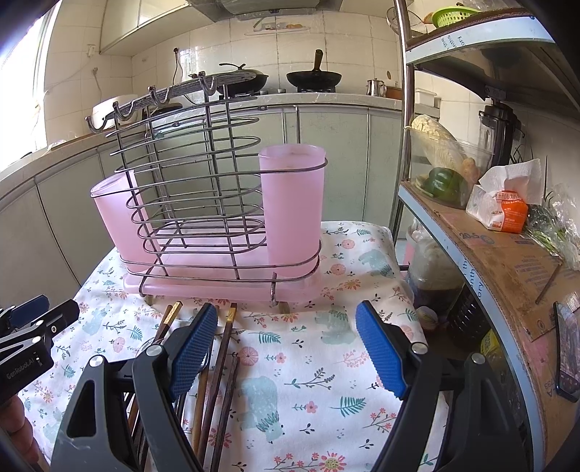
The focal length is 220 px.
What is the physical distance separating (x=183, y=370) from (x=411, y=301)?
246mm

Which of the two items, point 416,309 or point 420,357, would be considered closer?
point 420,357

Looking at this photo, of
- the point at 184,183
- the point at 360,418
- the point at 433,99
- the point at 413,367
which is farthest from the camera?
the point at 184,183

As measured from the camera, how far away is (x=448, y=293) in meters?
0.552

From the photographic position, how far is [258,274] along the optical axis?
0.241m

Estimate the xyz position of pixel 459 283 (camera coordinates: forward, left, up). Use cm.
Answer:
(52.7, -51.8, -10.9)

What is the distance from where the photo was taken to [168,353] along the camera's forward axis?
0.068 metres

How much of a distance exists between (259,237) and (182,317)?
0.143 metres

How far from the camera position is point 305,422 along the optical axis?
0.451 ft

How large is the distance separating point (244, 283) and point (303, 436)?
0.535 ft

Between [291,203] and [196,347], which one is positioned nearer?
[196,347]

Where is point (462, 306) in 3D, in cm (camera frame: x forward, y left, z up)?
(49.7, -51.6, -17.6)

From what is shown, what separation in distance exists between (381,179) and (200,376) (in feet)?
3.572

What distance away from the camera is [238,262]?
9.93 inches

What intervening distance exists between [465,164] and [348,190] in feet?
2.296

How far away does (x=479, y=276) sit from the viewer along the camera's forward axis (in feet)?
0.781

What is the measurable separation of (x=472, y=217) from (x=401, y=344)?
1.491 ft

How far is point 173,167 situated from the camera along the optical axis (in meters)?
1.029

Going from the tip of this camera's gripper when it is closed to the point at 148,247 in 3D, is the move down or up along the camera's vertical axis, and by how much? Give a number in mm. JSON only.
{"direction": "up", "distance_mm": 36}

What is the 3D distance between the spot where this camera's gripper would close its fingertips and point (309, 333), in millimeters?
102

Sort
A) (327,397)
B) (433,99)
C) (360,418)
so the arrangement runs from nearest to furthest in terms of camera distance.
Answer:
(360,418) → (327,397) → (433,99)

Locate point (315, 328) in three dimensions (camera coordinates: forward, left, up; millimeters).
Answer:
(221, -28, -84)

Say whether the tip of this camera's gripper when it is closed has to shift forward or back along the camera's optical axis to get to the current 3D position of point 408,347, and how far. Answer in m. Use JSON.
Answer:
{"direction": "back", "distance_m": 0.057}

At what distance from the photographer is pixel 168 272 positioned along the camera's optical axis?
0.801 feet

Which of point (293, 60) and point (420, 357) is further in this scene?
point (293, 60)

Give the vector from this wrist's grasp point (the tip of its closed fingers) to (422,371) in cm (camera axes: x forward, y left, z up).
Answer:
(-7.2, -4.5, -0.6)

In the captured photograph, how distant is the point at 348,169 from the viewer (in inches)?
39.05
